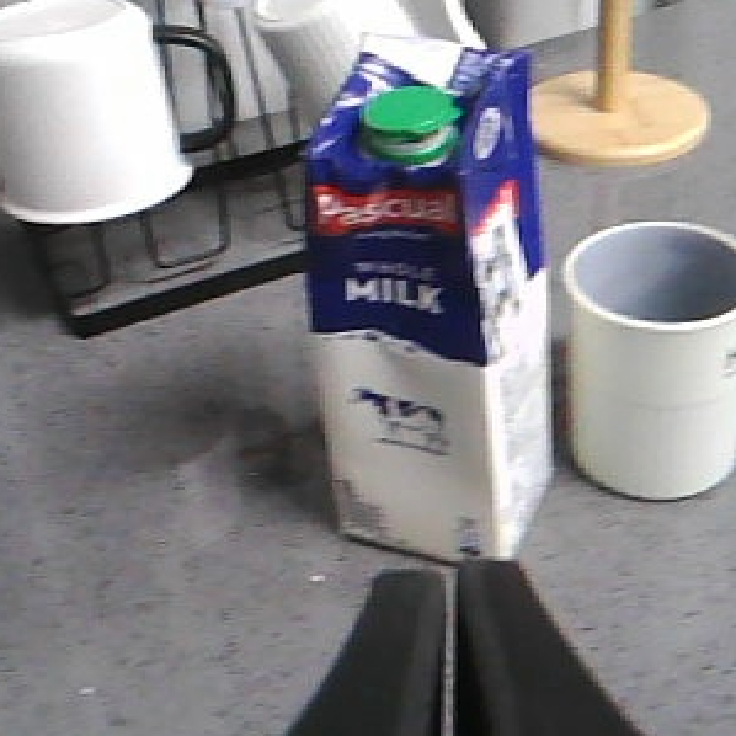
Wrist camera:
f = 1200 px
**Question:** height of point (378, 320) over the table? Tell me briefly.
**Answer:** Its height is 11.2 cm.

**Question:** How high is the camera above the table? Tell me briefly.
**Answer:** The camera is at 36.3 cm.

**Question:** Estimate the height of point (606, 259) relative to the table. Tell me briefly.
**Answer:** Its height is 7.8 cm.

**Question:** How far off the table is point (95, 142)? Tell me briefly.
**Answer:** It's 11.2 cm up.

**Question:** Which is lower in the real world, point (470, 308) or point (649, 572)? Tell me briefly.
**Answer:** Point (649, 572) is lower.

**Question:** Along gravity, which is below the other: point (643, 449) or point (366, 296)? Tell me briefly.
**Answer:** It's point (643, 449).

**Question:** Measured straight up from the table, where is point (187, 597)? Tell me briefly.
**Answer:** Its height is 0.0 cm.

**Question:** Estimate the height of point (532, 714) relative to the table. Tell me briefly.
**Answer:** It's 29.2 cm up.

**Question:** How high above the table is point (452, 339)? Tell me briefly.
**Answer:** It's 11.0 cm up.

